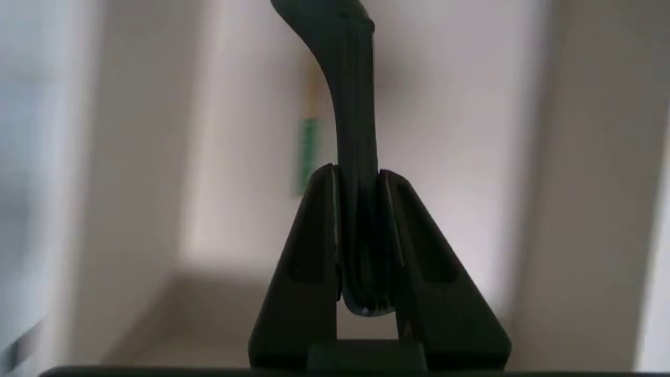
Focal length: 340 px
Am I right that the point at x=448, y=148 is closer to the camera than the point at x=451, y=25, or not? Return a boolean. False
What's the camera's distance to the point at x=240, y=120? Roughly is fine. 30 cm
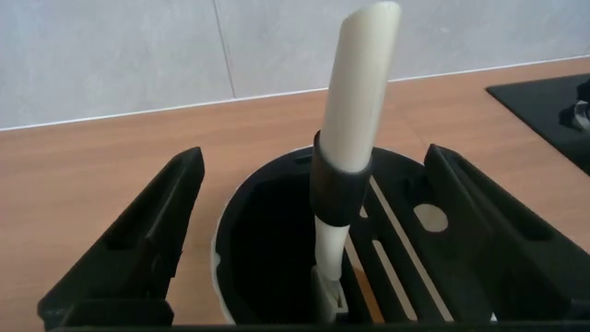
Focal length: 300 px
Am I right that the point at x=300, y=104 is closer to the camera than the point at x=124, y=187, or not? Return a boolean. False
What's the camera's distance to the point at x=512, y=127? Roughly is fine. 53 cm
